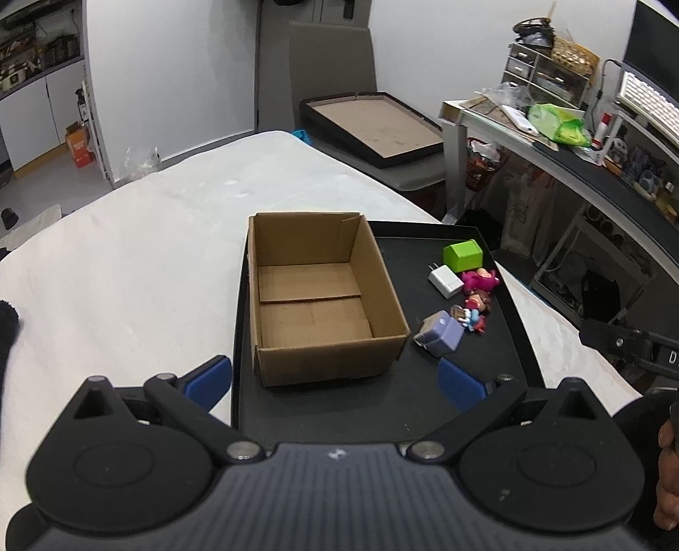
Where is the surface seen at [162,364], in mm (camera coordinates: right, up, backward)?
(-219, -103, -347)

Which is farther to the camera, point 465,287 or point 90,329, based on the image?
point 465,287

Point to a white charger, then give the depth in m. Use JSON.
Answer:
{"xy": [444, 280], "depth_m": 0.464}

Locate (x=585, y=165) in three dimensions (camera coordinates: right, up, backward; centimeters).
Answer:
(46.9, 22.2, -42.4)

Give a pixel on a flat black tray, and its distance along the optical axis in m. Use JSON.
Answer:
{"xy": [373, 127], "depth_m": 0.871}

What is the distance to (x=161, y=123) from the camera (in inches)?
50.05

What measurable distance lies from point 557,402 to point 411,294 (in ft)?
1.316

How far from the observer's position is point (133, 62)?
949mm

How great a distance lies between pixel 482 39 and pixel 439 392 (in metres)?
0.971

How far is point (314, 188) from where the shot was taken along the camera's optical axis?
0.632 m

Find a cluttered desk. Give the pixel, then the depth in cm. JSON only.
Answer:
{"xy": [572, 140], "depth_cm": 44.0}

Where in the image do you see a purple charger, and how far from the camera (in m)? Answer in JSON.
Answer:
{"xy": [439, 338], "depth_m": 0.375}

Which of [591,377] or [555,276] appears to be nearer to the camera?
[591,377]

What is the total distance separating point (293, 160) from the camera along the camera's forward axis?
702mm

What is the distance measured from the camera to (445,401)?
14.15 inches

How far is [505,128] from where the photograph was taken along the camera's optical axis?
17.47 inches

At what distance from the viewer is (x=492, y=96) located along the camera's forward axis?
56.2 cm

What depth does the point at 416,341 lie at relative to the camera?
405 millimetres

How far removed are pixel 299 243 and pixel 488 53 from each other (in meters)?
0.846

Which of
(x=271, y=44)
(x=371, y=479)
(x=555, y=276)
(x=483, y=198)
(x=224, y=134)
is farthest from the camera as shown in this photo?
(x=224, y=134)

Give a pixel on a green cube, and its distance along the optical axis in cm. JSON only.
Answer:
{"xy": [464, 256], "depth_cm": 46.9}

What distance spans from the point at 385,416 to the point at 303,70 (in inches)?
36.88
